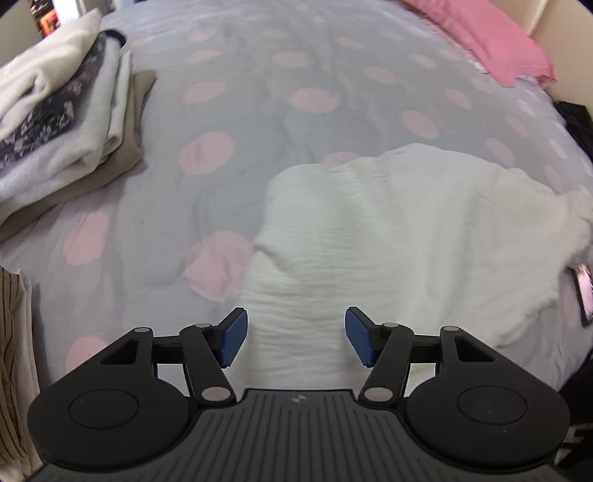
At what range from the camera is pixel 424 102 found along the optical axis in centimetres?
41.5

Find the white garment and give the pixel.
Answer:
[407, 230]

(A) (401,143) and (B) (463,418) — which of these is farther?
(A) (401,143)

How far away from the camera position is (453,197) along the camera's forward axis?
0.958 ft

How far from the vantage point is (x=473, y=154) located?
0.370 meters

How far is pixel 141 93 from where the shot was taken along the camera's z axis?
0.342 meters

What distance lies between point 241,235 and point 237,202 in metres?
0.040

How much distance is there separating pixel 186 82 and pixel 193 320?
397 millimetres

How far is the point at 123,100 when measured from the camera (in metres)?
0.280

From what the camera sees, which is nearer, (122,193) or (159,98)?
(122,193)

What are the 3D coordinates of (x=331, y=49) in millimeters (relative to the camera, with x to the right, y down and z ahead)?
(70, -412, 471)

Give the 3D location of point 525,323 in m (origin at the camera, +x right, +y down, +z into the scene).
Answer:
(0.277, 0.095, 0.241)

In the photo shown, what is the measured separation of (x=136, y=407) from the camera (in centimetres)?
4.9

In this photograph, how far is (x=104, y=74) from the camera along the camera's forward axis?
0.248 m

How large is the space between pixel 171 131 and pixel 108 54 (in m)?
0.186

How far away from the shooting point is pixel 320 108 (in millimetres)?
373

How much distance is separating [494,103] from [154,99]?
72.9cm
